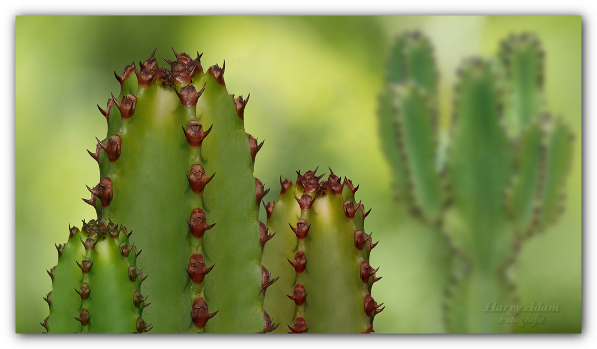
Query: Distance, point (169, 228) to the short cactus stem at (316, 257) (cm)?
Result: 6.0 centimeters.
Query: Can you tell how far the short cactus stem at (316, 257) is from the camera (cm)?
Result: 36.0 centimeters.
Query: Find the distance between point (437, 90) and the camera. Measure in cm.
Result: 50.6 centimeters.
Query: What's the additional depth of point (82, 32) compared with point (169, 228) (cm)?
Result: 14.2 centimeters.
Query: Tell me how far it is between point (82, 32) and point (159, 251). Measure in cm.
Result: 18.8 centimeters.
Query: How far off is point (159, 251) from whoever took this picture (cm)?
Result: 34.2 centimeters.
